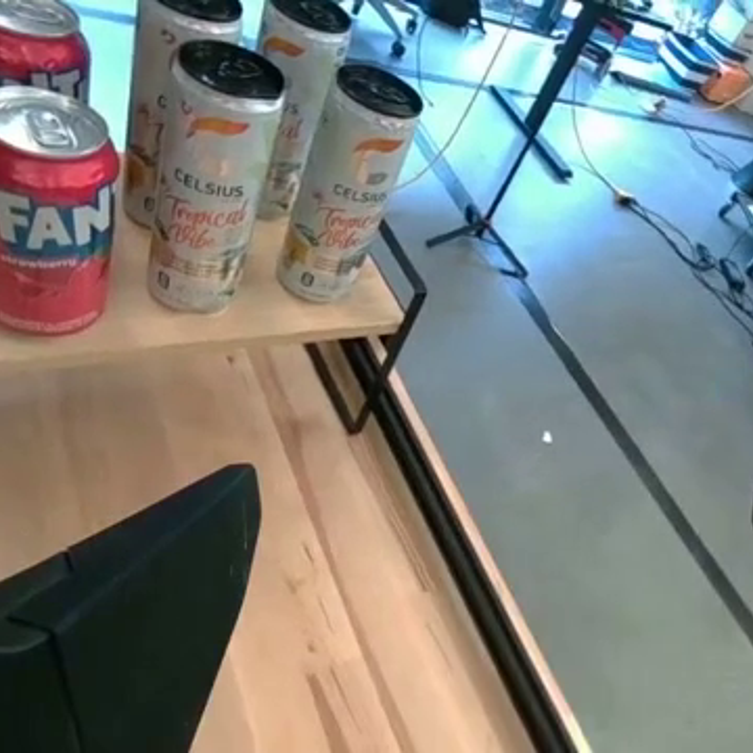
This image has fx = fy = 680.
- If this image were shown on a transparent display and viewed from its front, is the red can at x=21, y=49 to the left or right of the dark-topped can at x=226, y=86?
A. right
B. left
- B
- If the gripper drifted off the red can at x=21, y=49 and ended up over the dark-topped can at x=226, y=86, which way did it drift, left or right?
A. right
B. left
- A
